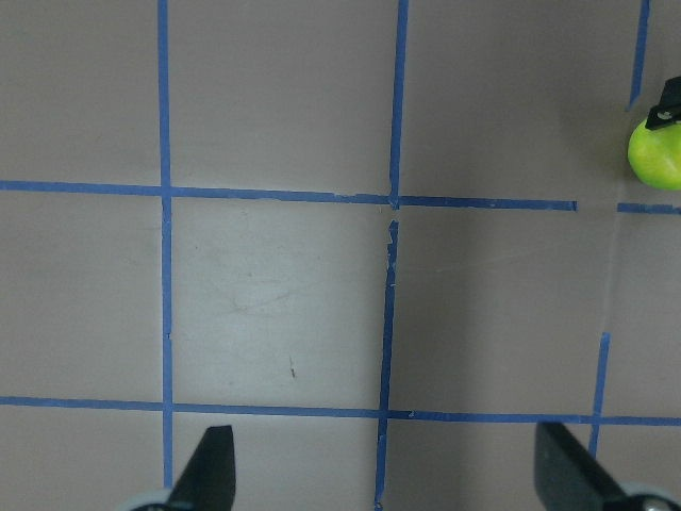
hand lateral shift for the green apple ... 275 millimetres to the right
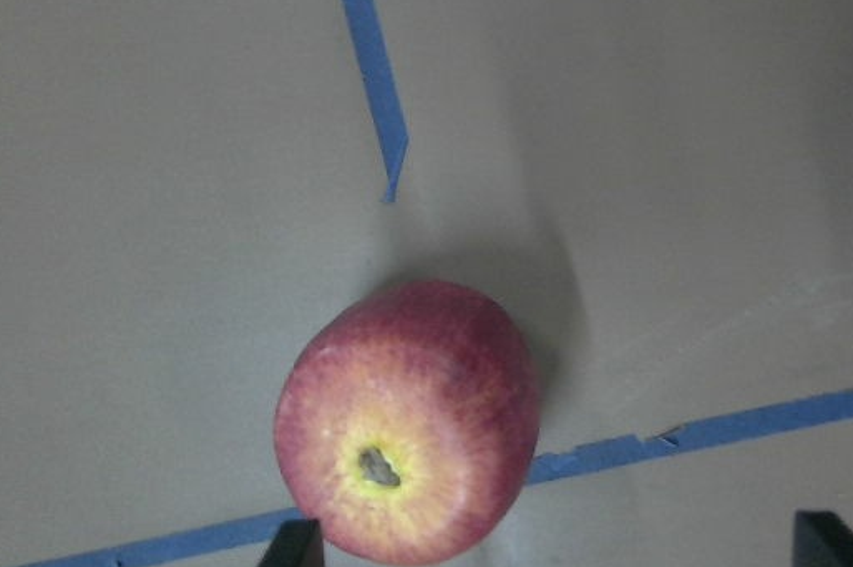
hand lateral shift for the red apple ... 35 millimetres to the left
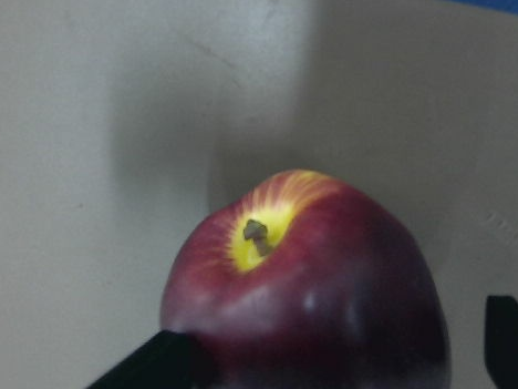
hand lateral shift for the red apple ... 9 millimetres to the left
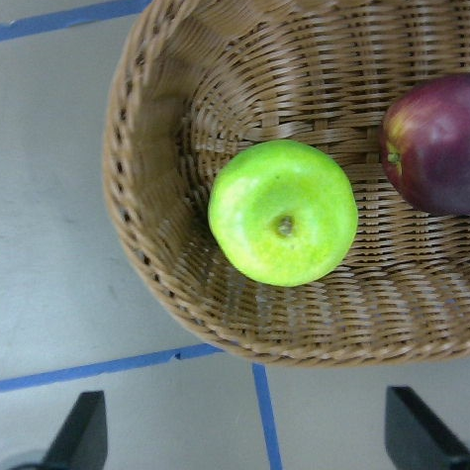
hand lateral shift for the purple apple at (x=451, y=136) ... 107 millimetres to the right
